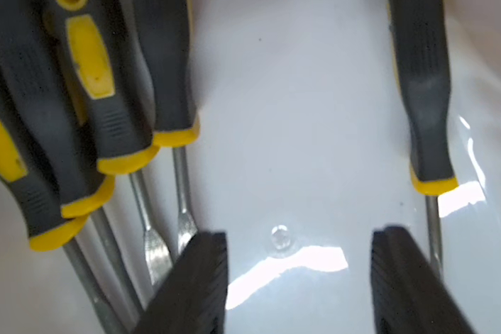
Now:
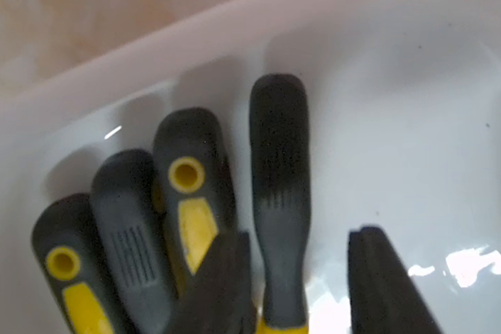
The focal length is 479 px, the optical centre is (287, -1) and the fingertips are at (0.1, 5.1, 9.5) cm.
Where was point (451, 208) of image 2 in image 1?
[325, 29]
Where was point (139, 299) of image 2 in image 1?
[36, 111]
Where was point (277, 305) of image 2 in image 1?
[163, 109]
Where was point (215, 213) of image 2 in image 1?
[102, 32]
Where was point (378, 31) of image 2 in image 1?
out of view
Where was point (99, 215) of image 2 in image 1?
out of view
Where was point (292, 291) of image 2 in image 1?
[176, 93]
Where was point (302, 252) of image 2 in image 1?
[184, 62]
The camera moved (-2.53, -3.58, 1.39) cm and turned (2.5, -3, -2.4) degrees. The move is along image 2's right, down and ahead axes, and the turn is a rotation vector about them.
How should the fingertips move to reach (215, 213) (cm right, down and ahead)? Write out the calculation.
In image 1: (102, 32)
Lens distortion: small
Without the rotation = (102, 32) rotated by (-2.5, 3, 2.4) degrees = (128, 45)
Shift in y = 45 − 213 = -168 px
Pixels from centre = 45 − (-1) = 46 px
Depth = (focal length × move down − pixels from centre × move ahead) ÷ shift = (479 × (-3.58) − 46 × 1.39) ÷ (-168) = (-1714.82 − 63.94) ÷ (-168) = -1778.76 ÷ (-168) = 10.6 cm
Right of the camera ≈ -1.6 cm
Down from the camera ≈ 4.4 cm
From the fingertips = (right, down, depth) − fingertips = (-1.6, 4.4, 10.6) − (0.1, 5.1, 9.5) = (-1.7, -0.7, 1.1) cm
Would closing now pinch that exact spot? maybe
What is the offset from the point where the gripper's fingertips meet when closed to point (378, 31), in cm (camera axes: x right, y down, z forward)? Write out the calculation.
In image 1: out of view, so can't triangulate
Depth by eye ≈ 12.4 cm
Right of the camera = (x − centre x) × depth ÷ focal length = (378 − 287) × 12.4 ÷ 479 = 2.4 cm
Down from the camera = (y − centre y) × depth ÷ focal length = (31 − (-1)) × 12.4 ÷ 479 = 0.8 cm
From the fingertips = (right, down, depth) − fingertips = (2.4, 0.8, 12.4) − (0.1, 5.1, 9.5) = (2.3, -4.3, 2.9) cm
Would closing now pinch that exact spot? no
